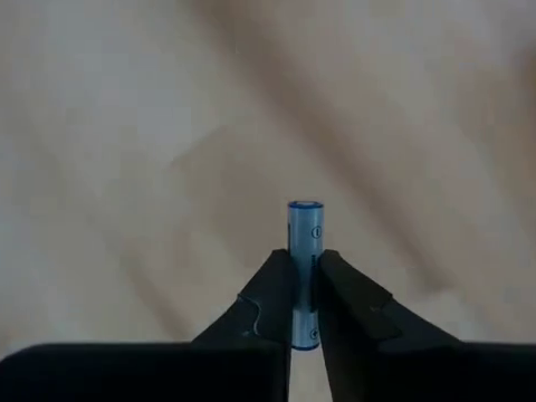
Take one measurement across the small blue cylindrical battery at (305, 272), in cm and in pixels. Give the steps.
Real size ≈ 4.2 cm
Edge pixels: (305, 201), (305, 350)
Size in the image = 350 - 201 = 149 px
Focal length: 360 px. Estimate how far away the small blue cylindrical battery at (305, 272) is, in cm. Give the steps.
Distance = focal length · real size / size in the image = 360 · 4.2 / 149 = 10.1 cm
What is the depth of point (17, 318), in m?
0.200
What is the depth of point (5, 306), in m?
0.200
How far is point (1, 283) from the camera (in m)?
0.200
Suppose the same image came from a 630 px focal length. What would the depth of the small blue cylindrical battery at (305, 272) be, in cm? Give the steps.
Distance = focal length · real size / size in the image = 630 · 4.2 / 149 = 17.8 cm
